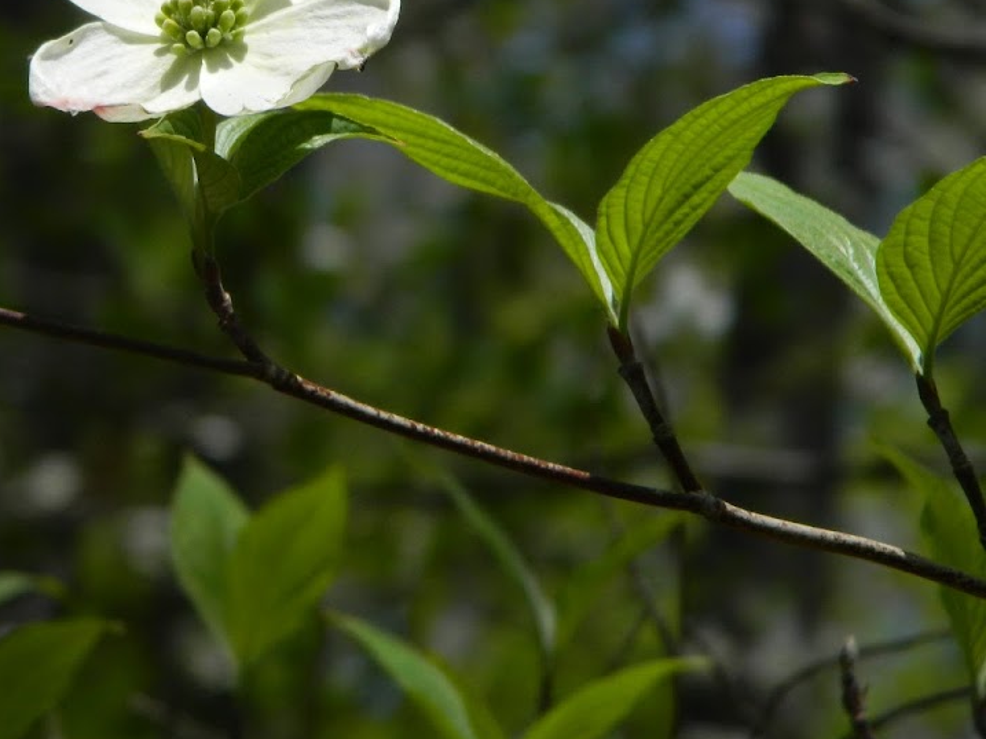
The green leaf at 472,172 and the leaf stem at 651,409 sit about 4.6 centimeters from each other.
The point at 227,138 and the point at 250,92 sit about 1.5 centimeters from each other.
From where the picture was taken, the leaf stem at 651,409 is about 35.3 centimeters away.
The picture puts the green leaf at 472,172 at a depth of 35.7 centimeters.
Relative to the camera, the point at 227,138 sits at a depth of 37.8 centimeters.
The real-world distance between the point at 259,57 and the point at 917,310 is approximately 11.2 centimeters.
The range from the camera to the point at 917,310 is 36.0 centimeters.
